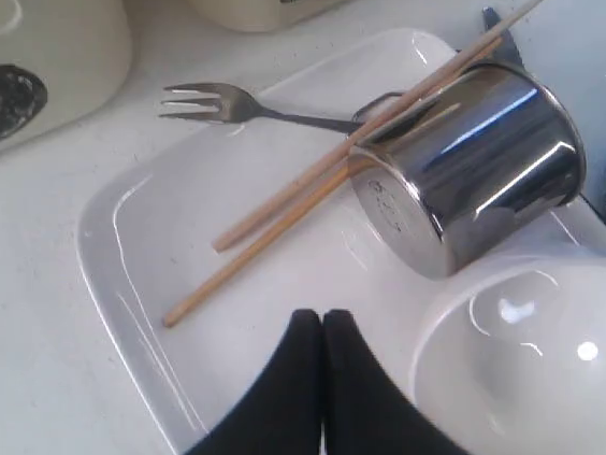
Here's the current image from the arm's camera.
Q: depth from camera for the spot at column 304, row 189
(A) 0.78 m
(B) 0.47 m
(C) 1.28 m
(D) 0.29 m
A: (D)
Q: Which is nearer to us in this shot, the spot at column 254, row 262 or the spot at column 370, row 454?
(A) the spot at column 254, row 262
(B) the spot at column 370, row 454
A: (B)
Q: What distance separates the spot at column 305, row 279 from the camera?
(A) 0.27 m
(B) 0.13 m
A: (A)
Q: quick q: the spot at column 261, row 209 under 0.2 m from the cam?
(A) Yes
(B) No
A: (B)
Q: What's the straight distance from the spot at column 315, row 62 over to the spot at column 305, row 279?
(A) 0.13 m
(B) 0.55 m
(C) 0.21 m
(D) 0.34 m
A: (A)
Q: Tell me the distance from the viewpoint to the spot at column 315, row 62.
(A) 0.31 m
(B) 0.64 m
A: (A)
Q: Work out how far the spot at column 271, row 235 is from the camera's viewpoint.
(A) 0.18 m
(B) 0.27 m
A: (B)
